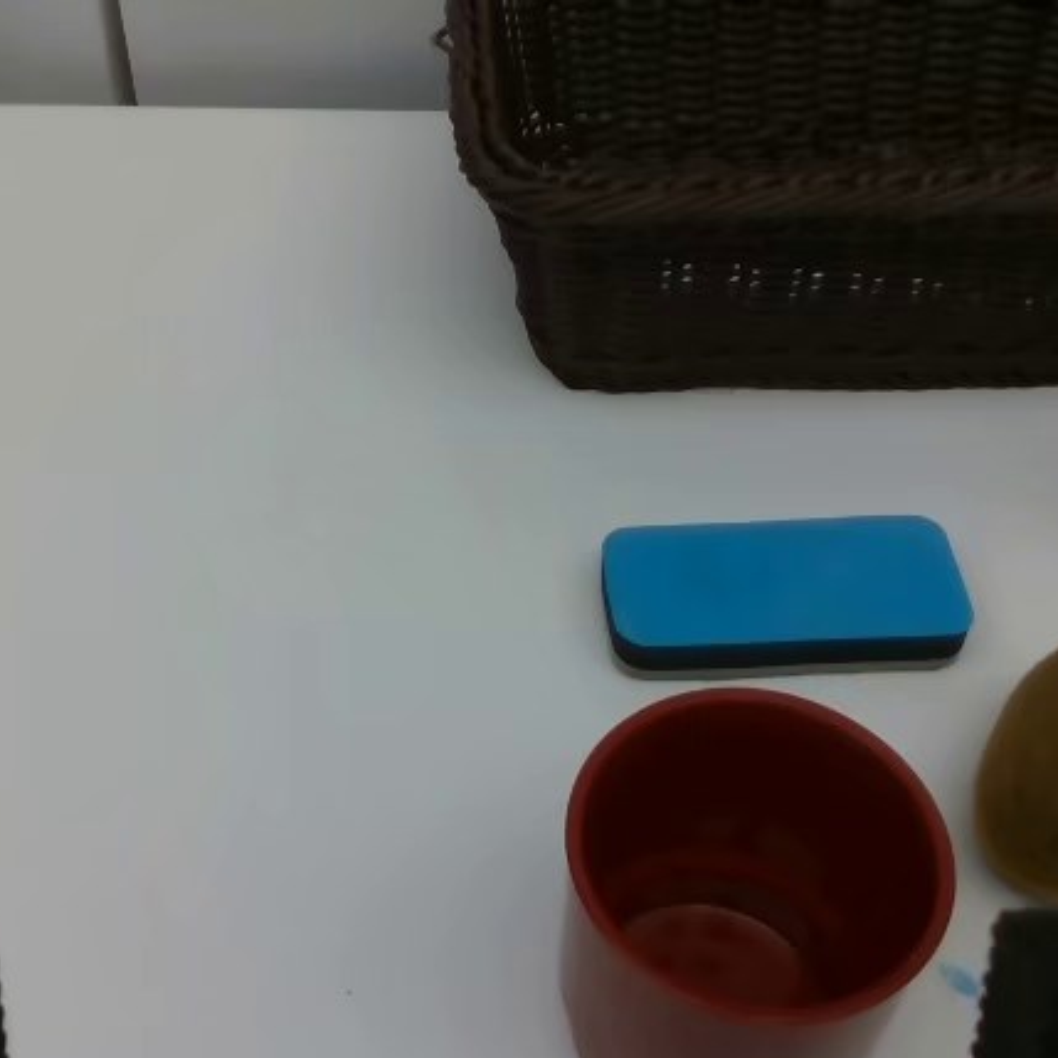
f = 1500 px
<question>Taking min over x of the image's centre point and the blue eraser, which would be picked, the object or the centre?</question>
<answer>The centre.</answer>
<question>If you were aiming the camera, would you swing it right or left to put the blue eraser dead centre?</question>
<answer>Right.</answer>
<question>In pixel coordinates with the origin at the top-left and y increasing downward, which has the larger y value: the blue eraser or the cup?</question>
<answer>The cup.</answer>
